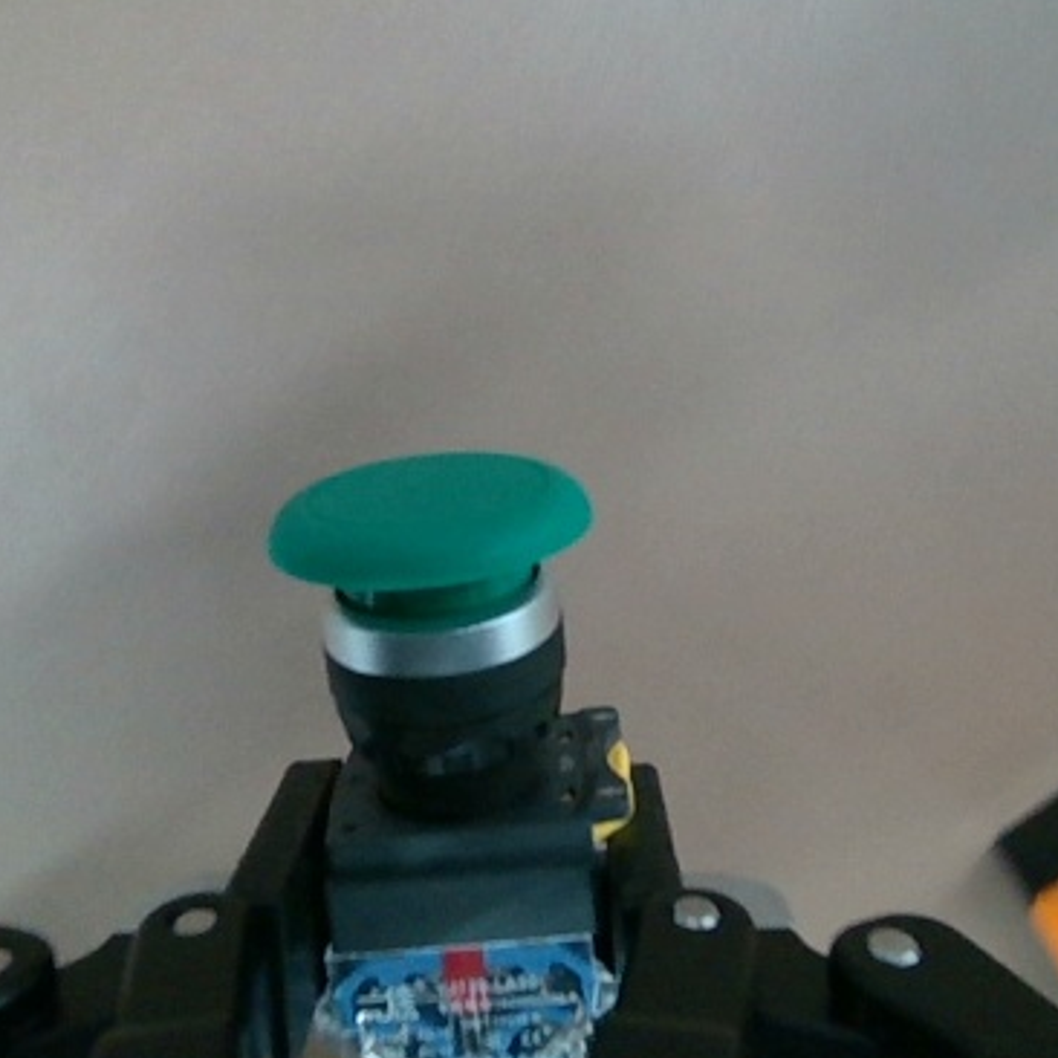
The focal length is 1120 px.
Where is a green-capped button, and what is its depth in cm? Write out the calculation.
Location: (411, 536)
Opposite edges: (270, 550), (586, 524)
Size in pixels = √((586 − 270)² + (550 − 524)²) = 317 px
Real size ≈ 3.9 cm
Depth = focal length × real size / size in pixels = 1120 × 3.9 / 317 = 13.8 cm
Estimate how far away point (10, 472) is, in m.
0.34
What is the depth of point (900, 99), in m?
0.31
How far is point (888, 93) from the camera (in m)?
0.31
